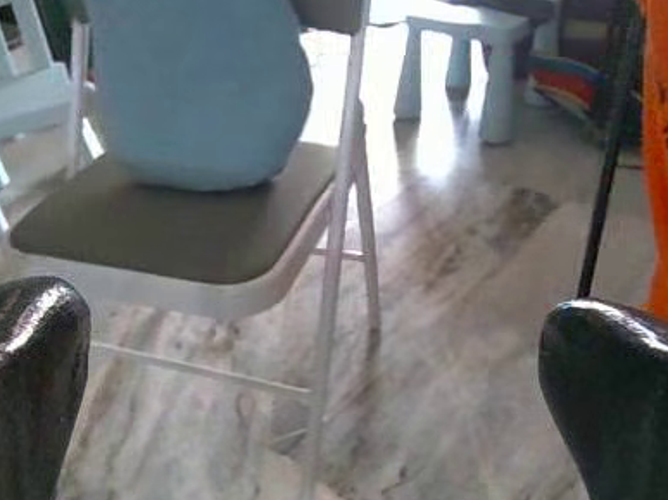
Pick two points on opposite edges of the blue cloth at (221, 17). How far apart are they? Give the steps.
Physical span ≈ 26.0 cm
Opposite edges: (93, 33), (292, 9)
Span in the image = sqrt((292 - 93)^2 + (33 - 9)^2) = 200 px
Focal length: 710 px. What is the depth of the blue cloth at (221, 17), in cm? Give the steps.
Depth = focal length * physical span / span in the image = 710 * 26.0 / 200 = 92.3 cm
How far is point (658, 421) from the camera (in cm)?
7.6
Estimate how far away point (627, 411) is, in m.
0.08
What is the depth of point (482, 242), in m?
1.44
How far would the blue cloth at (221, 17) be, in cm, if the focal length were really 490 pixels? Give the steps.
Depth = focal length * physical span / span in the image = 490 * 26.0 / 200 = 63.7 cm
